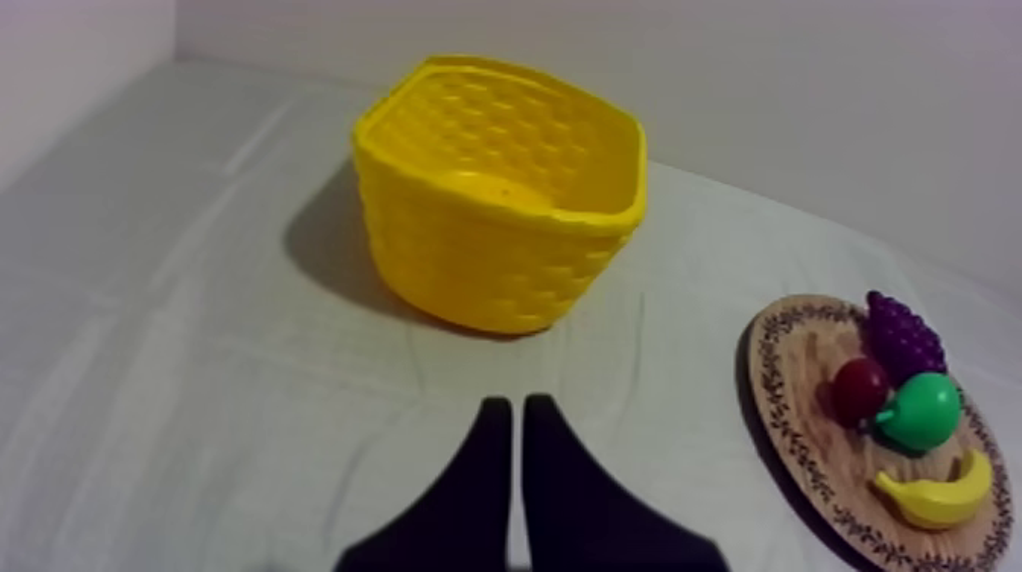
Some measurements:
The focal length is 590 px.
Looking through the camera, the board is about 50 cm away.
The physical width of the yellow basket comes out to 18 cm.
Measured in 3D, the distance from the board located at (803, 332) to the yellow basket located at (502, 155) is 33 cm.
